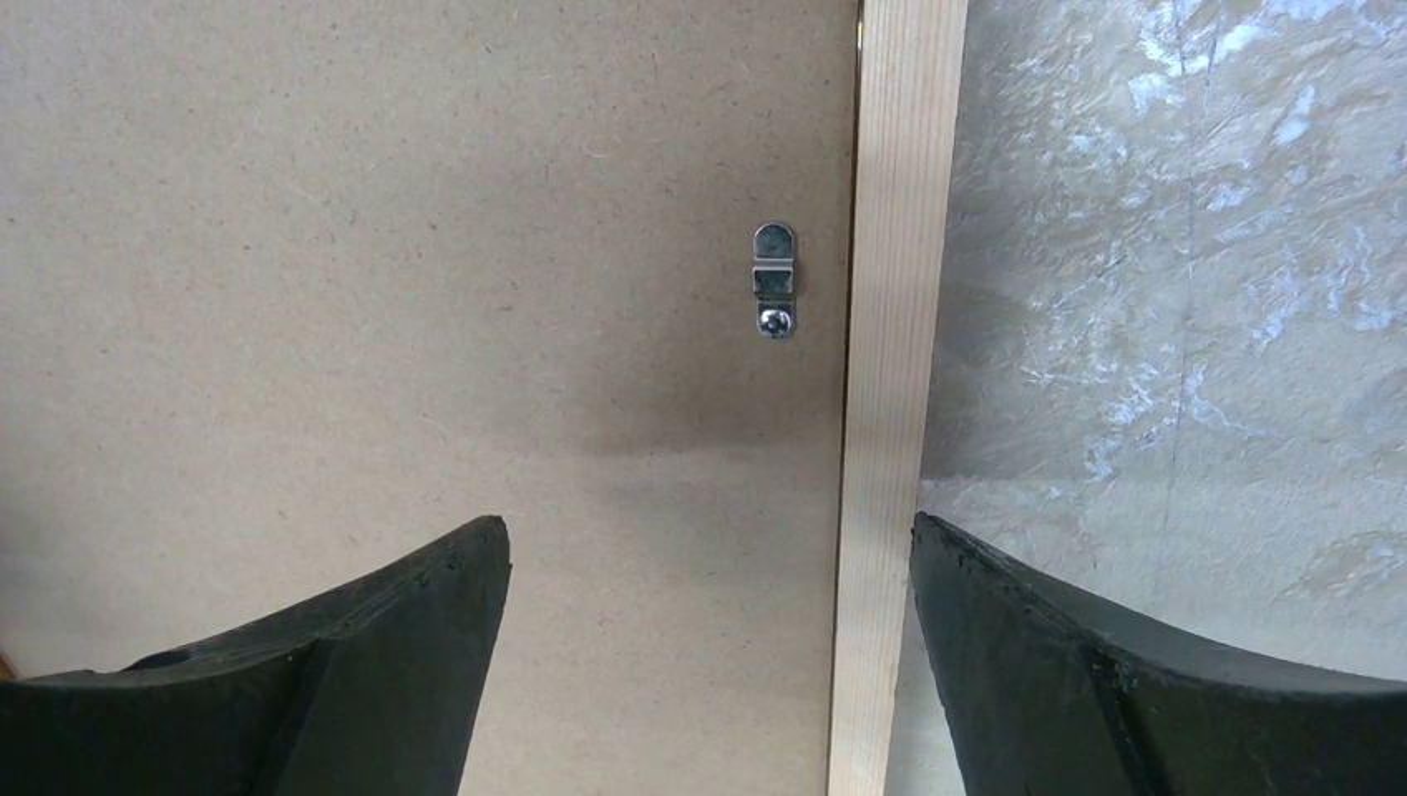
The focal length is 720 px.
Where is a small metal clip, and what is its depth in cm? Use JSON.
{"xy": [774, 239], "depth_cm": 13.9}
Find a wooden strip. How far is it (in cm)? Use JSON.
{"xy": [911, 57], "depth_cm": 11.6}
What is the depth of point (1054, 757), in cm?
8.6
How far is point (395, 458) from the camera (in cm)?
18.9
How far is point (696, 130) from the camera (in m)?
0.132
